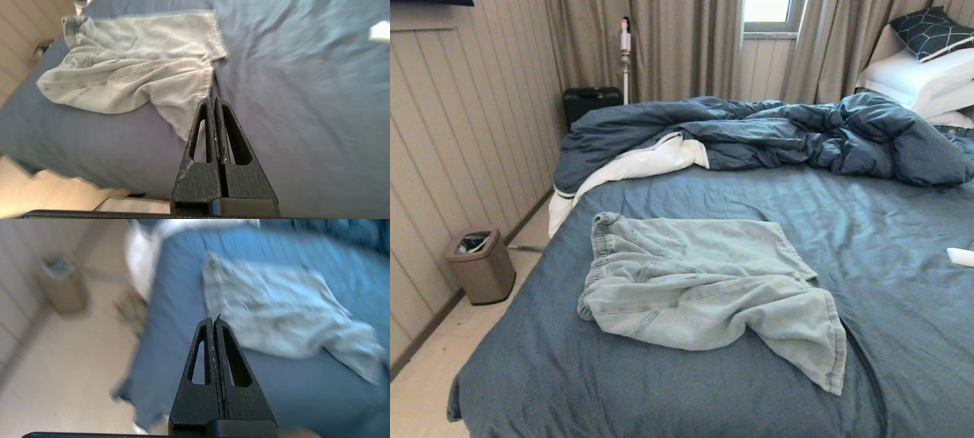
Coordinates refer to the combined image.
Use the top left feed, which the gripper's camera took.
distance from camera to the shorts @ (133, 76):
0.51 m.
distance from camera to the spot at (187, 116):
0.43 m.
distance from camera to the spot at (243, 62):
0.52 m.
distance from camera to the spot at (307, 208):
0.37 m.
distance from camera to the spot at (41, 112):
0.54 m.
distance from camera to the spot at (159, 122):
0.48 m.
